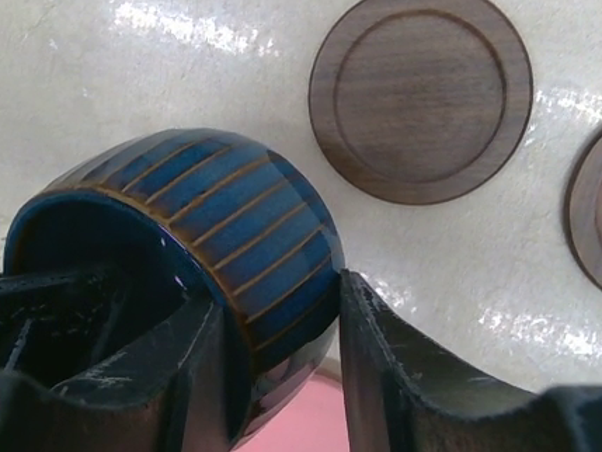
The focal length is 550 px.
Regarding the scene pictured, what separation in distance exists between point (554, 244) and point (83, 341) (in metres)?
0.188

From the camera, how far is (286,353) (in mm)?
126

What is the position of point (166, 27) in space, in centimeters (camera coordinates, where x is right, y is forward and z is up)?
(-6.1, 24.7, 9.0)

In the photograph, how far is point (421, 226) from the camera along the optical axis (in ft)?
0.800

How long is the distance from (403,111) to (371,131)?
15 mm

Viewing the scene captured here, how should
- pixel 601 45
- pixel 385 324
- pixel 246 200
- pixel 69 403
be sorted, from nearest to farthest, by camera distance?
1. pixel 69 403
2. pixel 385 324
3. pixel 246 200
4. pixel 601 45

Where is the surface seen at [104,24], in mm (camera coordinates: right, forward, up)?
(-92, 253, 94)

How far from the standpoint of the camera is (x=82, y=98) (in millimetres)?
264

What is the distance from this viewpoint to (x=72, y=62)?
0.857ft

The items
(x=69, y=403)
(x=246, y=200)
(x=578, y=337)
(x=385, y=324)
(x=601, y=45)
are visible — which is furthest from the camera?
(x=578, y=337)

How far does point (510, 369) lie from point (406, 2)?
166 millimetres

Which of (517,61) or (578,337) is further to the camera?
(578,337)

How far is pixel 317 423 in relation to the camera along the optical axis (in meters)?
0.276

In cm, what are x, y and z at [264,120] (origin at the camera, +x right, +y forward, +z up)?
(-1.6, 24.8, 4.8)

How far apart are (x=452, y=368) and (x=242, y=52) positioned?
19.4cm

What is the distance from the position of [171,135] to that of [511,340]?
7.12 inches

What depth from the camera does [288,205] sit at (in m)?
0.136

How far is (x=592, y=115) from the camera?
0.219 m

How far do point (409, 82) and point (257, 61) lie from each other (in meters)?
0.067

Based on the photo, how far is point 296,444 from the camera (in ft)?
0.924

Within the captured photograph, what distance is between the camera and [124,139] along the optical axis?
0.868 ft
